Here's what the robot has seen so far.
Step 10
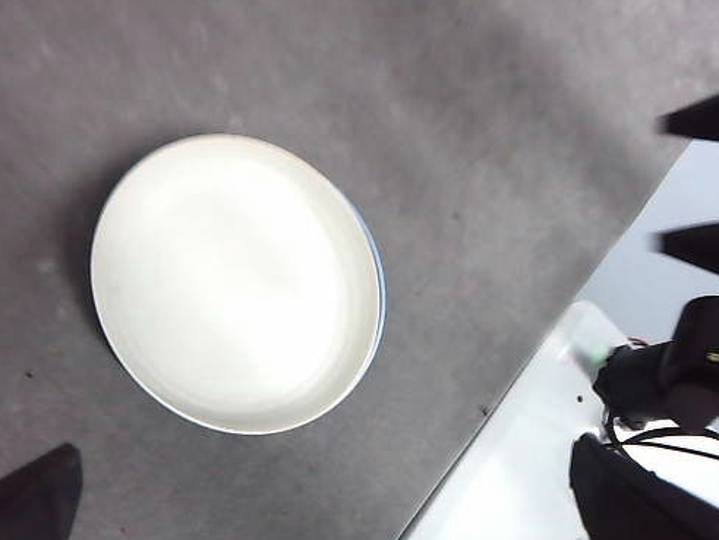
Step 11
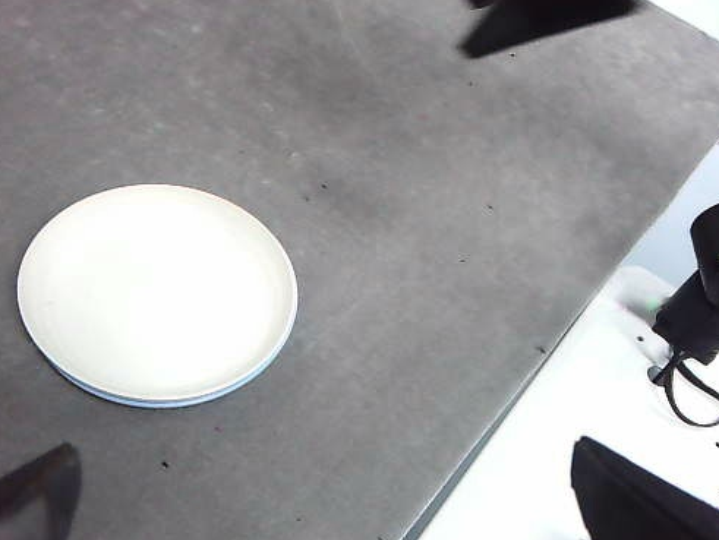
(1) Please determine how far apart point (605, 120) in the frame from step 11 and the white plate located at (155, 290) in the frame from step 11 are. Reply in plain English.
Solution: The distance is about 54.5 cm.
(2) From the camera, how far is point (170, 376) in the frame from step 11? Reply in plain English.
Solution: It's 47.8 cm away.
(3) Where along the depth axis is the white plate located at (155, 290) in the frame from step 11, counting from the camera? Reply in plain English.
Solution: I'd say 52.2 cm.
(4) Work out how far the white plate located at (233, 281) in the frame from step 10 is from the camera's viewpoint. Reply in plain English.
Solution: Maybe 46.0 cm.
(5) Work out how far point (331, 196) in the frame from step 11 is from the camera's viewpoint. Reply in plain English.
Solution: Close to 62.8 cm.
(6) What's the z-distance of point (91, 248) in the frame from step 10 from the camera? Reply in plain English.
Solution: Around 43.1 cm.
